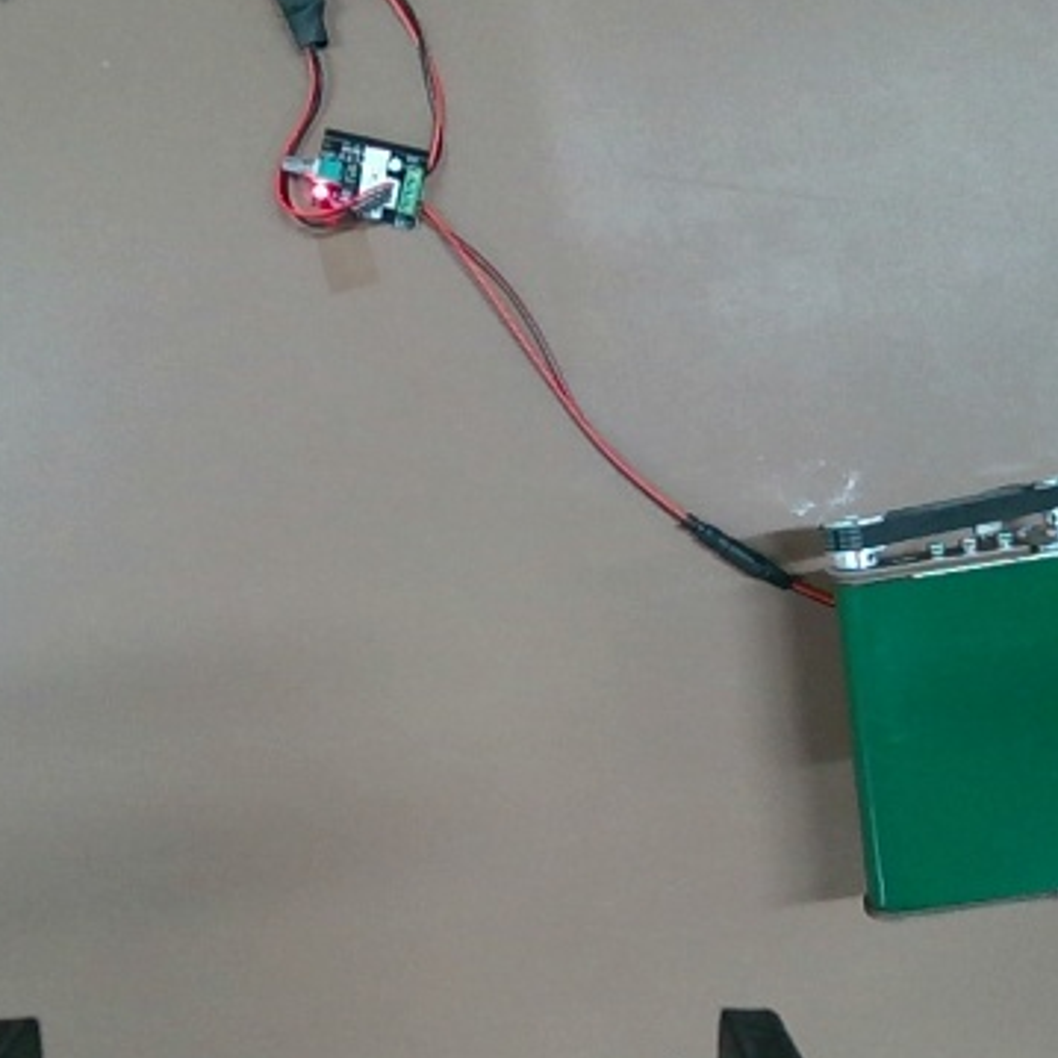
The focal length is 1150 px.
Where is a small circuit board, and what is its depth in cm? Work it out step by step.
Location: (375, 169)
Opposite edges: (318, 167), (423, 193)
Size in the image = sqrt((423 - 318)^2 + (193 - 167)^2) = 108 px
True size ≈ 4.9 cm
Distance = focal length * true size / size in the image = 1150 * 4.9 / 108 = 52.2 cm
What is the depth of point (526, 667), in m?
0.562
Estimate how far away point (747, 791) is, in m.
0.569
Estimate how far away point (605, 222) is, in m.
0.527
